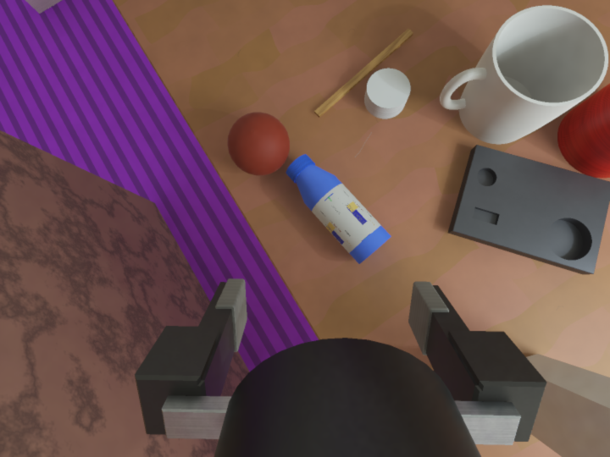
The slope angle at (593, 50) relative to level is 90°.
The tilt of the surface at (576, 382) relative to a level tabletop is 90°.
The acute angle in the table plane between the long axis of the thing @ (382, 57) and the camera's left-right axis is 42°.
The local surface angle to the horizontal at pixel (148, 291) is 90°.
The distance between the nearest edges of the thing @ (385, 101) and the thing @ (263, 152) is 9.7 cm.
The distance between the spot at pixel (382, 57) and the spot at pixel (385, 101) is 7.0 cm.
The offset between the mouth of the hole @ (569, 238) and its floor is 1.3 cm.
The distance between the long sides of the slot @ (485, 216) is 1.2 cm.
